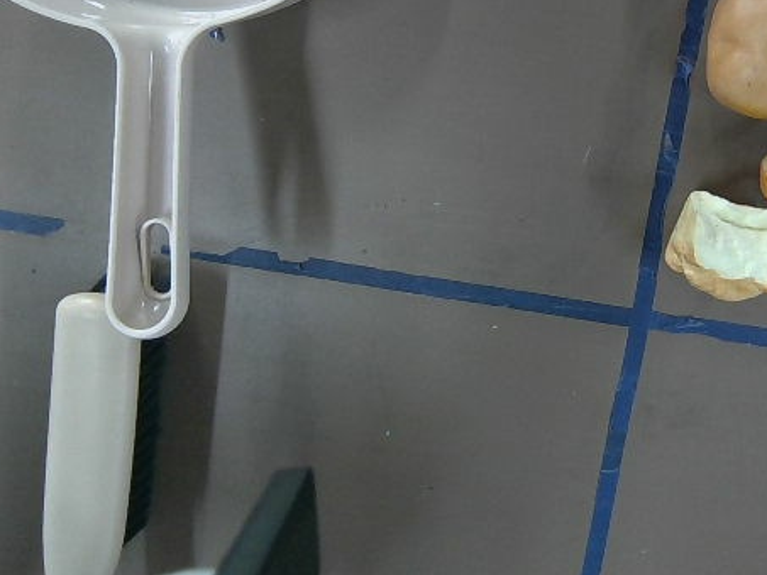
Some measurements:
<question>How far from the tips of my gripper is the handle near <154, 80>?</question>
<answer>~24 cm</answer>
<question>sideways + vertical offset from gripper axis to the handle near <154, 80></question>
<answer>15 cm left; 9 cm up</answer>
